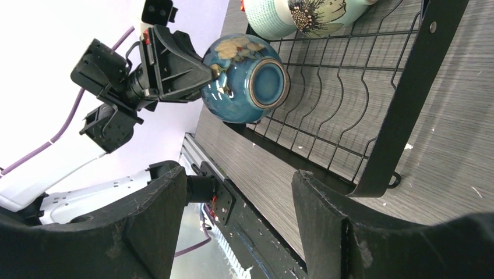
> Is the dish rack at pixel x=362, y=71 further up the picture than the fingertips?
Yes.
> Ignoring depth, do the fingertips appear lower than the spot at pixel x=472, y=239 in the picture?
No.
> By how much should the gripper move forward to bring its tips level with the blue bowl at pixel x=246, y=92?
About 15.5 centimeters.
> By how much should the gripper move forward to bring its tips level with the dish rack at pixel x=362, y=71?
About 17.5 centimeters.
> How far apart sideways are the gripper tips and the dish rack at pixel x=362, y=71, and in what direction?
14.5 centimeters right, approximately.
